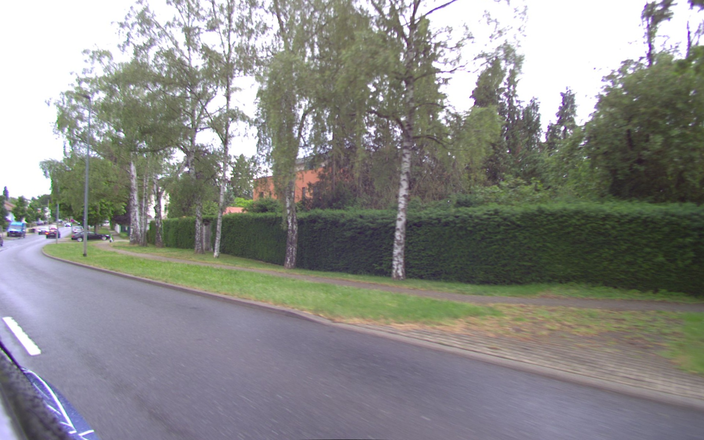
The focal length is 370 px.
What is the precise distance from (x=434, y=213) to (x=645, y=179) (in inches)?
304

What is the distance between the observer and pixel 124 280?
1116cm

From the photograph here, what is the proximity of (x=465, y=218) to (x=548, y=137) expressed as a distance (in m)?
37.5

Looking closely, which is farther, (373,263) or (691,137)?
(373,263)

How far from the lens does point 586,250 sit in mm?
10690

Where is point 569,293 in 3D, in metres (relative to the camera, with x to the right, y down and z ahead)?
(5.73, 1.87, 9.40)

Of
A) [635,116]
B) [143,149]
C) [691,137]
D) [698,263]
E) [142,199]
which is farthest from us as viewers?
[142,199]

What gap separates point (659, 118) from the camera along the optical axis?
36.4 ft

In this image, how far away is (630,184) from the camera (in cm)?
1313

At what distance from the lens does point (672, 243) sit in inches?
377

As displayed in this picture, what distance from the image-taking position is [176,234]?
106 ft

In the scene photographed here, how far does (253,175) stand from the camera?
16.5 m

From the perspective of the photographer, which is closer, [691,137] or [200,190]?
[691,137]

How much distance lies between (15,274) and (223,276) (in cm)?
892

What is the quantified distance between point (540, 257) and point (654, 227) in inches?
114

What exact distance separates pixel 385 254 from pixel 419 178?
9.25 m

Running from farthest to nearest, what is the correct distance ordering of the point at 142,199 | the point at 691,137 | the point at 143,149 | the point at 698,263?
the point at 142,199 > the point at 143,149 > the point at 691,137 > the point at 698,263

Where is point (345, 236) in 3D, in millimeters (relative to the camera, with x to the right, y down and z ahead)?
(-65, 778, 16515)

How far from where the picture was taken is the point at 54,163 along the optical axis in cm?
3387

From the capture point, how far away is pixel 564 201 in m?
13.1

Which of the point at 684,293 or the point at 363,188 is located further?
the point at 363,188

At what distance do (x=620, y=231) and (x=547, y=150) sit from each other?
36.0 meters

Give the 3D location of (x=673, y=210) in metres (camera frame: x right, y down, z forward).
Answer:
(8.67, -0.21, 9.71)
